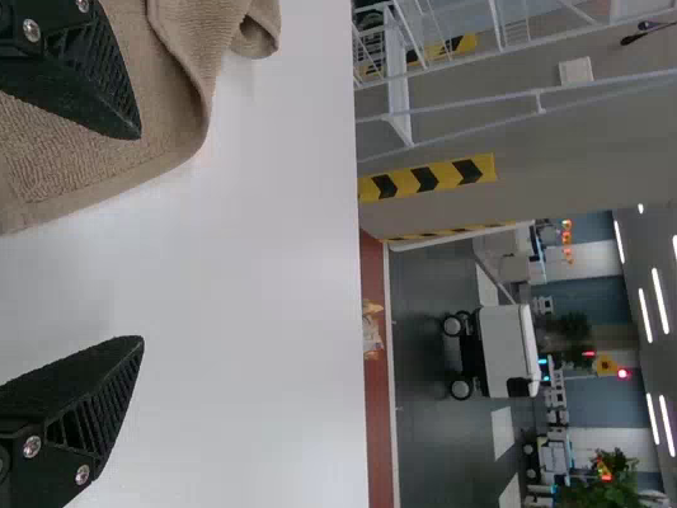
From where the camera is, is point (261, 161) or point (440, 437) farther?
point (440, 437)

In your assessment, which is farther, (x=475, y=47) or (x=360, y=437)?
(x=475, y=47)

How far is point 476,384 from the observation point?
435.0 cm

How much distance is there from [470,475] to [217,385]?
16.229ft

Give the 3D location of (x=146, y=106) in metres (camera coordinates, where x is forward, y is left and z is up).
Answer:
(0.260, 0.102, 0.079)

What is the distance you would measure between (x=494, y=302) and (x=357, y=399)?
7.81 m

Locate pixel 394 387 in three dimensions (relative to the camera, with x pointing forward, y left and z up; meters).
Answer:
(3.035, -0.333, -0.803)

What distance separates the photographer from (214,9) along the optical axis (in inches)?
11.43

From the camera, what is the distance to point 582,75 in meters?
2.02

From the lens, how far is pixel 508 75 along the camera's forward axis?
2.17m

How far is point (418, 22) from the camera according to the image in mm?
1886

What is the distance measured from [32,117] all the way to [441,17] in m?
2.34

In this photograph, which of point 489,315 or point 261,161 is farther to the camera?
point 489,315

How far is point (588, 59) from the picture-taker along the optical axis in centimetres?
203.3

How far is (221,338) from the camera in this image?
0.992 ft

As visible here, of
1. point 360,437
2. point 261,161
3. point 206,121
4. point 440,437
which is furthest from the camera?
point 440,437

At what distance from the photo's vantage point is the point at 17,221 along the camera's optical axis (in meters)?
0.19

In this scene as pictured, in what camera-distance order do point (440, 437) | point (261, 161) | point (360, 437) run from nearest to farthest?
point (261, 161) < point (360, 437) < point (440, 437)

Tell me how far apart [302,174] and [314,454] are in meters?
0.22

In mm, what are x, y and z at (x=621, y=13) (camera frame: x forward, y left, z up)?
(1587, -912, 778)

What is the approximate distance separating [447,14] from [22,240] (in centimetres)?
237.1

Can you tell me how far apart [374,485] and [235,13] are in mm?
2624

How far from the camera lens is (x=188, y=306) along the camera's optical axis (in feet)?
0.91
